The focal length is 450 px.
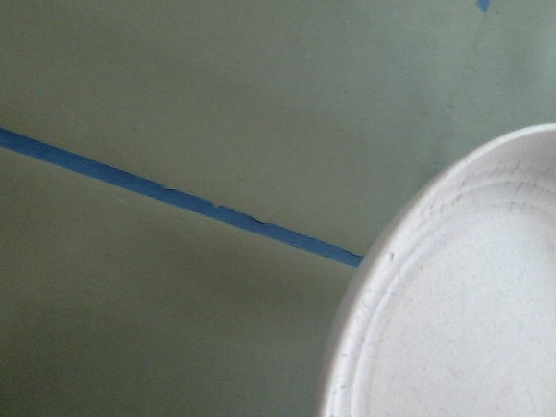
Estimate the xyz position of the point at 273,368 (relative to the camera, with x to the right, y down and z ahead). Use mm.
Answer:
(-3, 109, 304)

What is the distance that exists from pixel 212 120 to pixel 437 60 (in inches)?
6.72

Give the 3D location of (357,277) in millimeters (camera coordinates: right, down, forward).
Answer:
(30, 26, 169)

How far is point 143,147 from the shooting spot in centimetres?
27.0

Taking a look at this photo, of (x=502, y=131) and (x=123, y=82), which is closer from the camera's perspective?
(x=123, y=82)

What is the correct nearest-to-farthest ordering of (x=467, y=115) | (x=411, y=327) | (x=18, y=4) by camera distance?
(x=411, y=327), (x=18, y=4), (x=467, y=115)

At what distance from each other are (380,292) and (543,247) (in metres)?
0.099

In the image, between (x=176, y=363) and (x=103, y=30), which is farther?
(x=176, y=363)

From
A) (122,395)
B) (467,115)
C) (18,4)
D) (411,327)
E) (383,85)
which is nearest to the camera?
(411,327)

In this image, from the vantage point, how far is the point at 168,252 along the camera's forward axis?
279 mm

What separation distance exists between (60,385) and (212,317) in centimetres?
9.8

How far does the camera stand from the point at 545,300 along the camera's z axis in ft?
0.721

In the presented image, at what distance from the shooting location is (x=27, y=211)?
254 mm

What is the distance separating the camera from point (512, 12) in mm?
341

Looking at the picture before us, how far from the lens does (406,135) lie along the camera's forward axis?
0.322 metres

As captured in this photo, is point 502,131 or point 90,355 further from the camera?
point 502,131

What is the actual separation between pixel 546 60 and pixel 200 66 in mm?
274

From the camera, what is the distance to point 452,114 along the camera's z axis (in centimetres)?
33.2

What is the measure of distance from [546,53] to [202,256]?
12.25 inches

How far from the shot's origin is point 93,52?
0.259 meters

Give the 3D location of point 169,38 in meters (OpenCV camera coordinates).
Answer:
(-0.065, -0.102, 0.271)

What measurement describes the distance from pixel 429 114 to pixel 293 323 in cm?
17.9

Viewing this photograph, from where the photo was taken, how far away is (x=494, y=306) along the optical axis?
0.680ft
